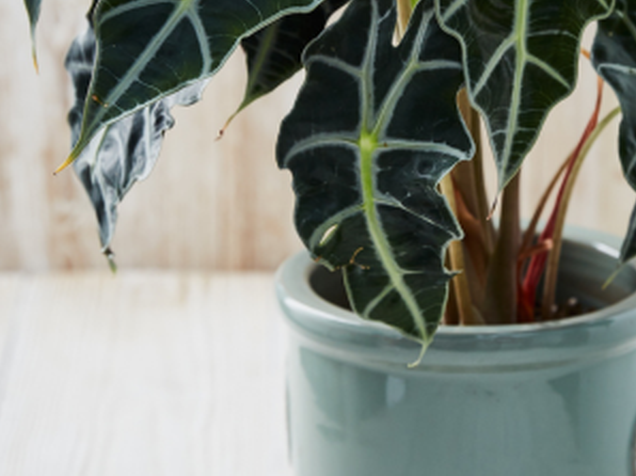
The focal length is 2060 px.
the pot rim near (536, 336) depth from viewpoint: 26 inches
